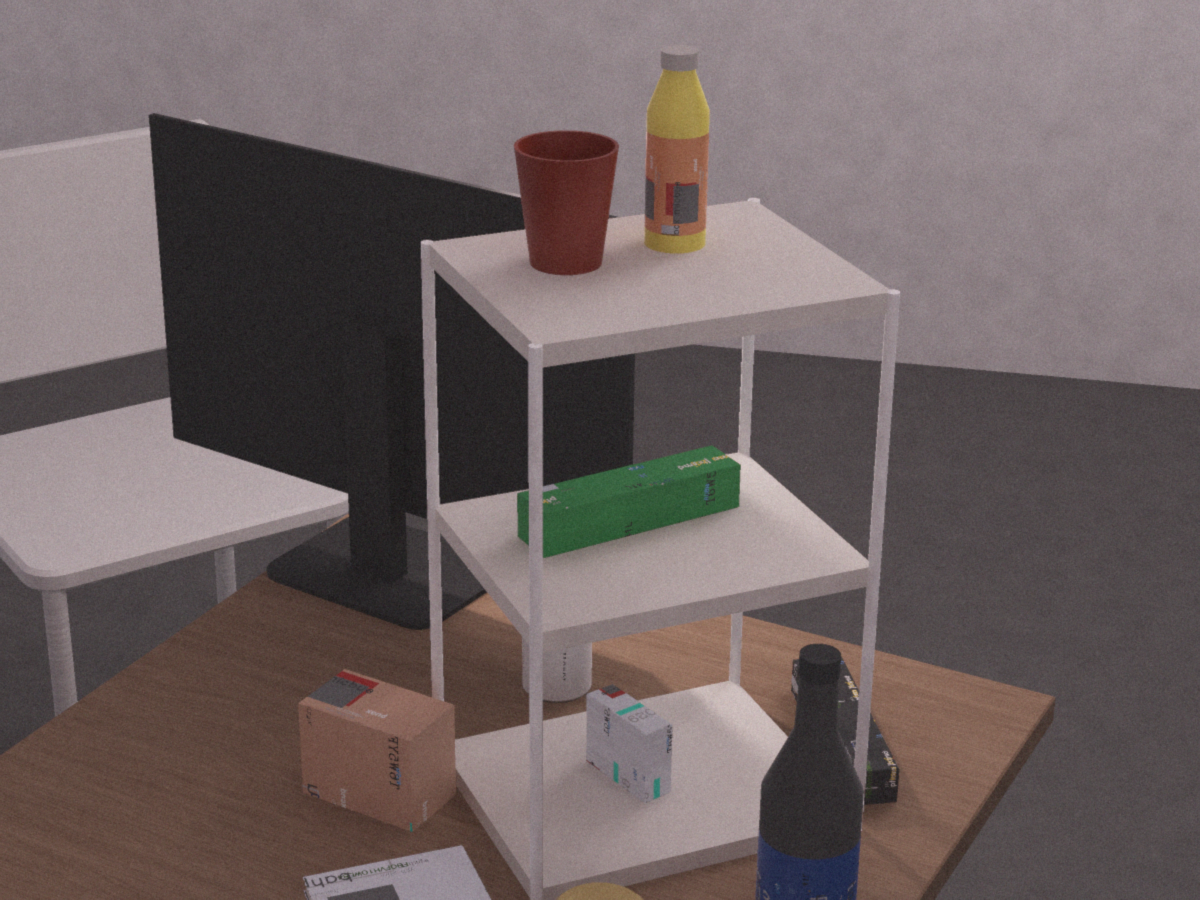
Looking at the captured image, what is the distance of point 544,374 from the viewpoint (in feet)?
6.987

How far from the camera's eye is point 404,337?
7.263 ft

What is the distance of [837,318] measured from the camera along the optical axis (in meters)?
1.713

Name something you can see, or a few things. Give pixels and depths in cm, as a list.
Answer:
- bottle (811, 797): 161.9 cm
- box (629, 743): 192.6 cm

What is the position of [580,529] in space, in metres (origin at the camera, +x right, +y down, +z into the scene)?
(-0.016, 0.065, 1.838)

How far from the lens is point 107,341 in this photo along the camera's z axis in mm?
3027

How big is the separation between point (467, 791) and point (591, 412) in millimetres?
385

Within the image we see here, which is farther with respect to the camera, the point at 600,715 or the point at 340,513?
the point at 340,513

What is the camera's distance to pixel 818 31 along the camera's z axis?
4228mm

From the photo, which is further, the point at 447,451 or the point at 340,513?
the point at 340,513

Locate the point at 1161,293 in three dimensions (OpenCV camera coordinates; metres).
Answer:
(1.080, -0.301, 4.300)

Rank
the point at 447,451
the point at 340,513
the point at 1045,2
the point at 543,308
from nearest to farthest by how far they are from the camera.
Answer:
the point at 543,308 → the point at 447,451 → the point at 340,513 → the point at 1045,2

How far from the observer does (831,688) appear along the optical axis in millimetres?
1603

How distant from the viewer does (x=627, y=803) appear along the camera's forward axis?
193.2cm

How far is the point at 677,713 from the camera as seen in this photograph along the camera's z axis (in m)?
2.067

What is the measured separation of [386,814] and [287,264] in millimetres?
621

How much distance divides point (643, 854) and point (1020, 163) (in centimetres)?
265.8

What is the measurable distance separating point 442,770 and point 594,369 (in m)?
0.407
